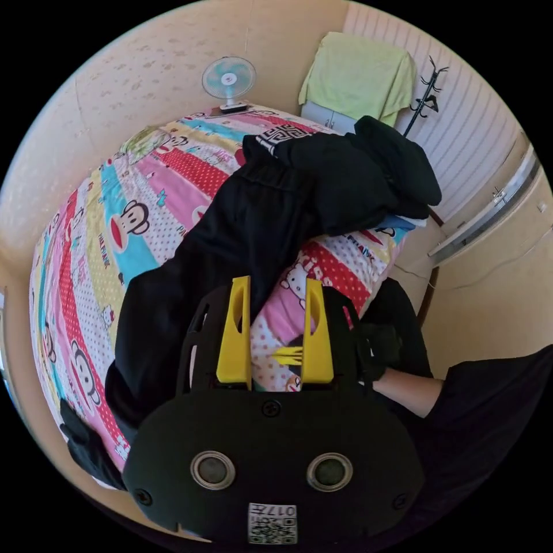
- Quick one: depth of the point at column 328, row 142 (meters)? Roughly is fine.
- 0.29 meters.
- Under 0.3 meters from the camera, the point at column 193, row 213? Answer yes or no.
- No.
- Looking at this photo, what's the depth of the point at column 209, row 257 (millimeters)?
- 315 millimeters.
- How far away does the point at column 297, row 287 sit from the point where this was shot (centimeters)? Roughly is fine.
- 32 centimeters.
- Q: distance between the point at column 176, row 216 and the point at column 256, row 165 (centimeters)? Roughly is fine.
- 26 centimeters.
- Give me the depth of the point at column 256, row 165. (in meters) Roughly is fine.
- 0.31 meters.
